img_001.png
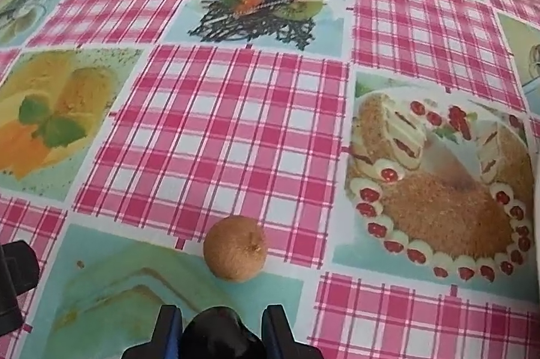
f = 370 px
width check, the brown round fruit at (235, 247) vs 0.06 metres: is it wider No
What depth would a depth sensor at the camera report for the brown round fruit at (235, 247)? 0.131 metres
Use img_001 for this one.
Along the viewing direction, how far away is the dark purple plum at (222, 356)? 0.104 metres
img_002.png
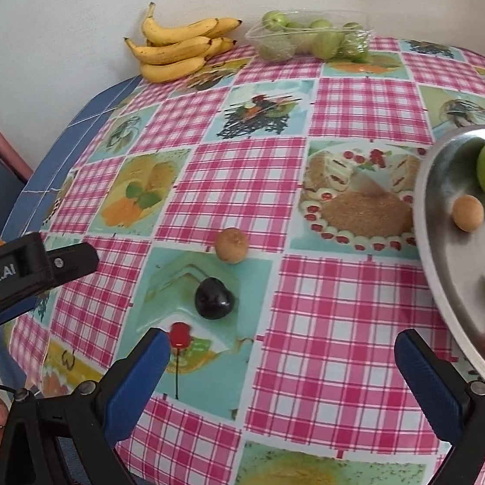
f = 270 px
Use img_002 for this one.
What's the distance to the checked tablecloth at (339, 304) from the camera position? 0.165 metres
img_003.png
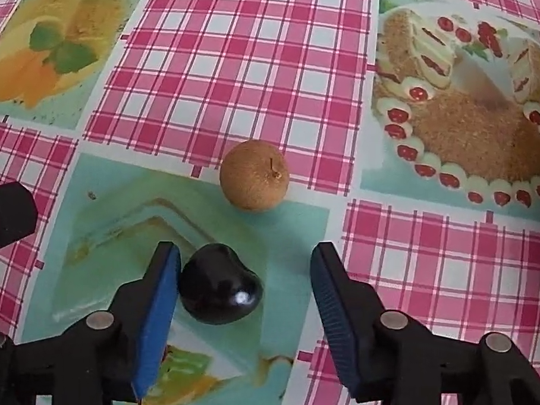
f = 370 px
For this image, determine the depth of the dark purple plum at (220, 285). 0.110 metres
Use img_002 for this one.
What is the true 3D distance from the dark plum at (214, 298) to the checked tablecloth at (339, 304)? 0.079 metres
